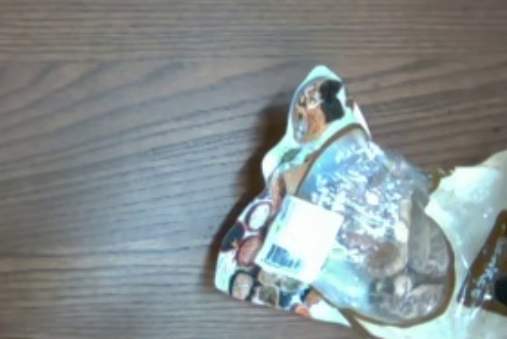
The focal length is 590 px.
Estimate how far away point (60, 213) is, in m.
0.378
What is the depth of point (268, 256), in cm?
37.0
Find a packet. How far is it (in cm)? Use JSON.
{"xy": [353, 245], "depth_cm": 36.6}
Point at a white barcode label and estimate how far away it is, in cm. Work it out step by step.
Location: (305, 227)
Opposite edges: (284, 274), (316, 205)
Size in the image = √((316 − 284)² + (274 − 205)²) = 76 px
Physical size ≈ 4.8 cm
Distance = focal length × physical size ÷ size in the image = 590 × 4.8 ÷ 76 = 37.3 cm
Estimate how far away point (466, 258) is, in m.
0.390
